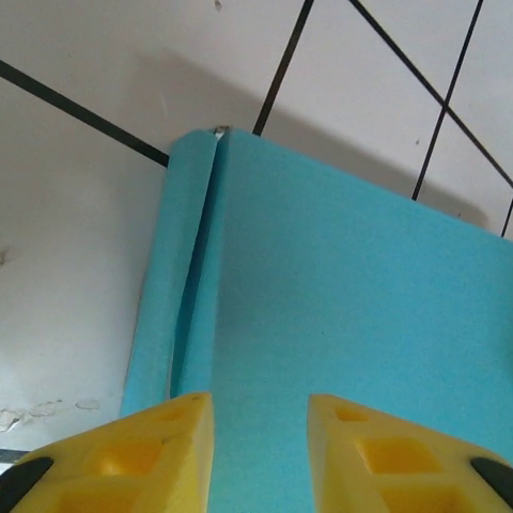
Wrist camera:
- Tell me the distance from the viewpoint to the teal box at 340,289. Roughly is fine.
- 15 centimeters
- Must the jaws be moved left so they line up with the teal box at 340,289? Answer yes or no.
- no
